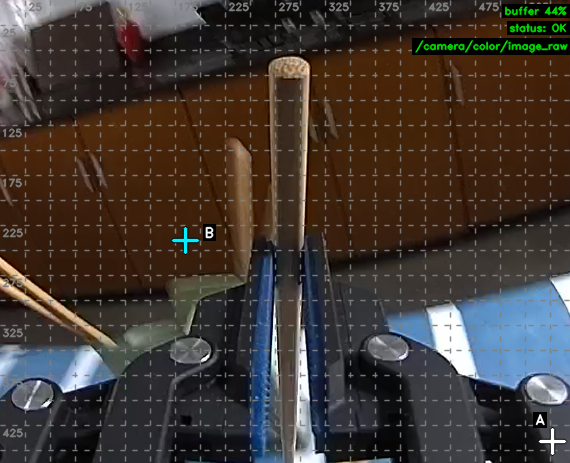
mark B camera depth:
6 feet
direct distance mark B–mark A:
6 feet
